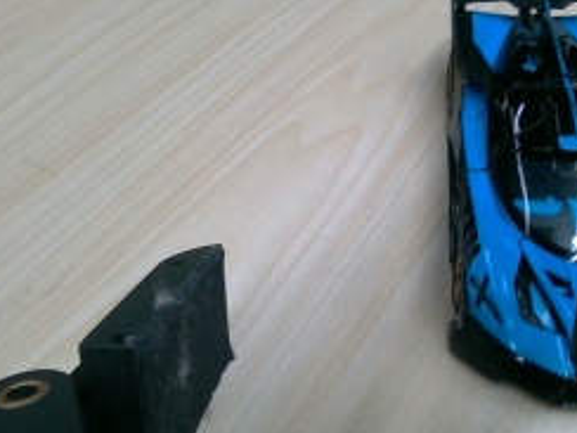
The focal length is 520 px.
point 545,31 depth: 17 cm.
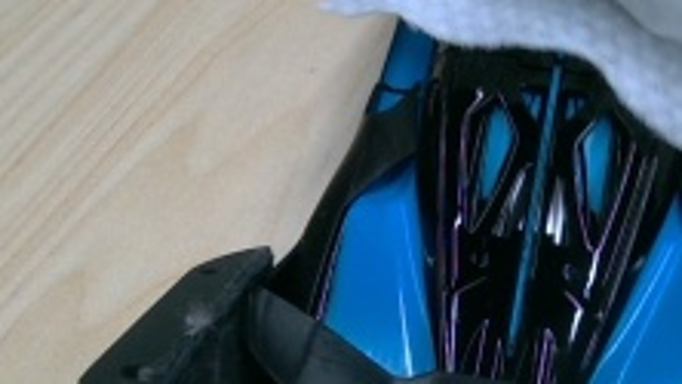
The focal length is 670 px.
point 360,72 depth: 15 cm.
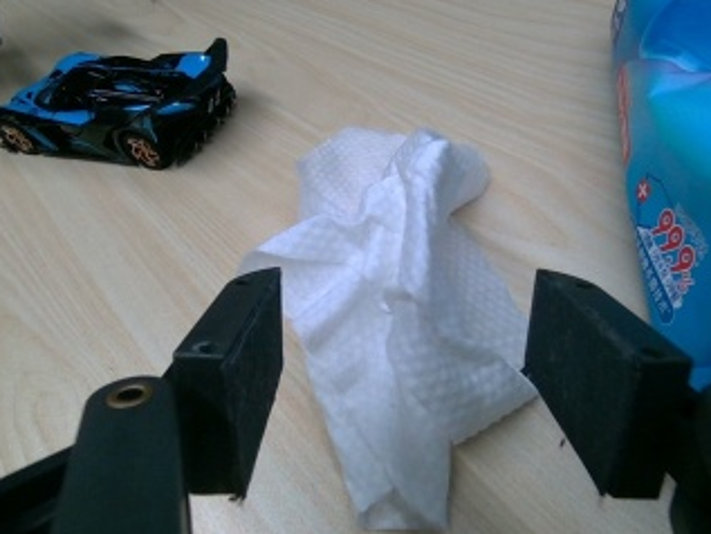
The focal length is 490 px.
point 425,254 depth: 13 cm.
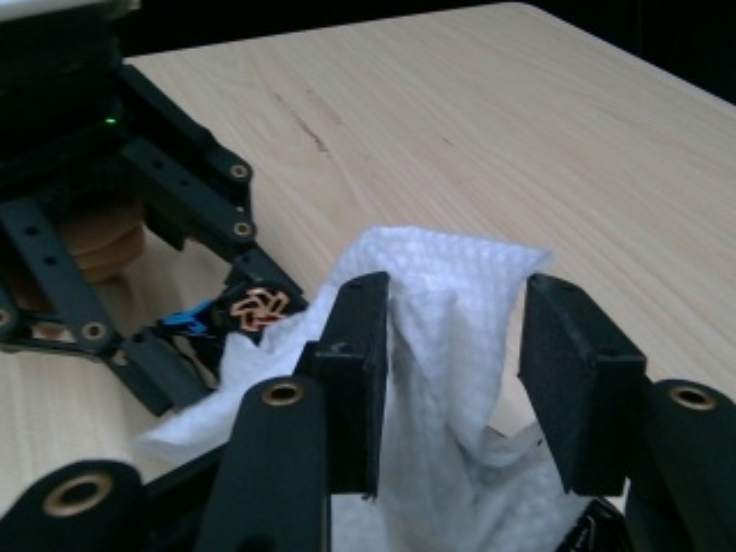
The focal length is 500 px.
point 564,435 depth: 8 cm.
